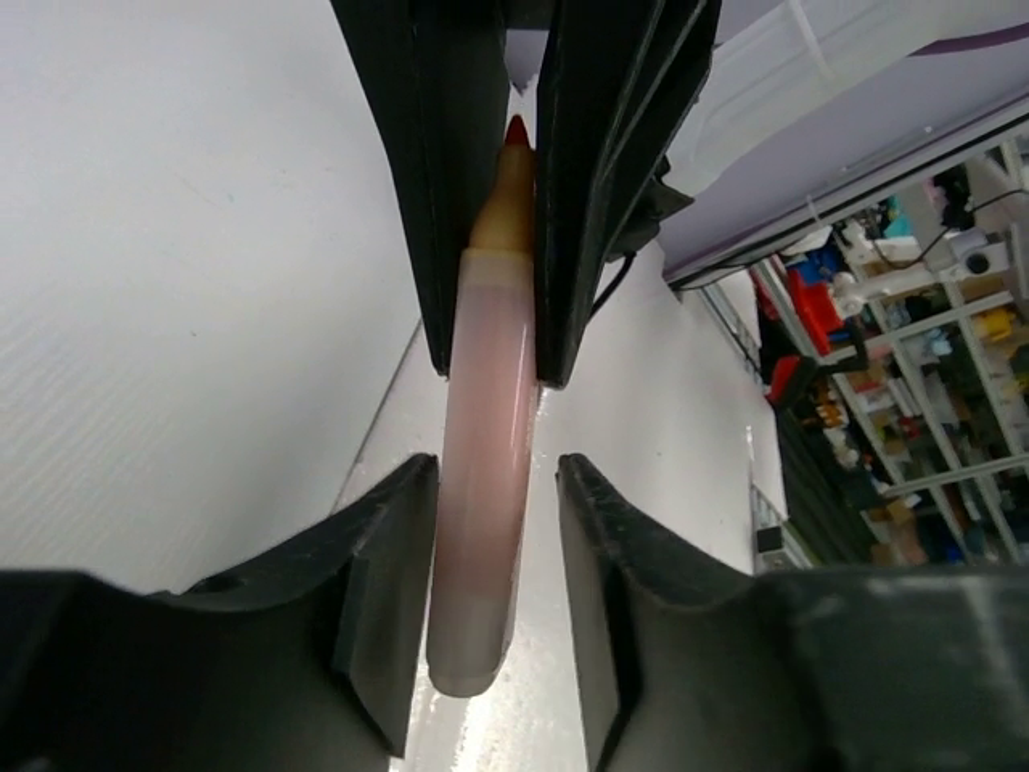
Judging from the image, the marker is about 0.104 meters long.
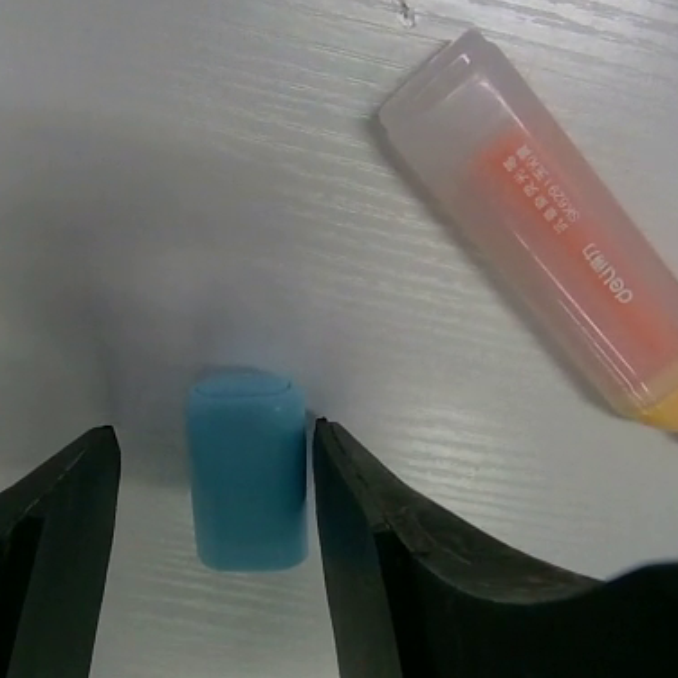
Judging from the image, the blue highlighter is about 0.042 meters long.
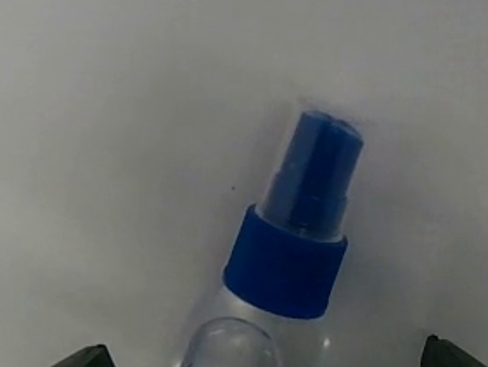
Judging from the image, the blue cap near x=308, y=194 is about 0.025 meters long.
